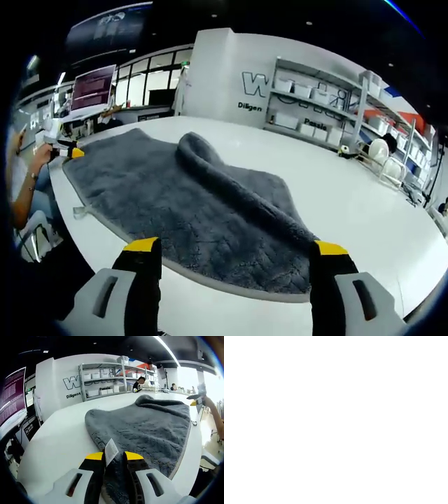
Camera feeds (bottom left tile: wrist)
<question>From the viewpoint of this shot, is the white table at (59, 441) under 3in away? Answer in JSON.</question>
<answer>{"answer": false}</answer>
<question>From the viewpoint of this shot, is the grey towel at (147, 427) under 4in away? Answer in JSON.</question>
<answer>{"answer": false}</answer>
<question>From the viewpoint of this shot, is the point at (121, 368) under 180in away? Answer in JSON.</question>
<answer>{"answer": true}</answer>
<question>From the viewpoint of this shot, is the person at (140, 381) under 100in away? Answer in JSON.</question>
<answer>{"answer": true}</answer>
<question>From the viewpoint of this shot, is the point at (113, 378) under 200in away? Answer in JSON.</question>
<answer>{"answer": true}</answer>
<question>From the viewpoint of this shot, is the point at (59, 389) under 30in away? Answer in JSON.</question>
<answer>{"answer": false}</answer>
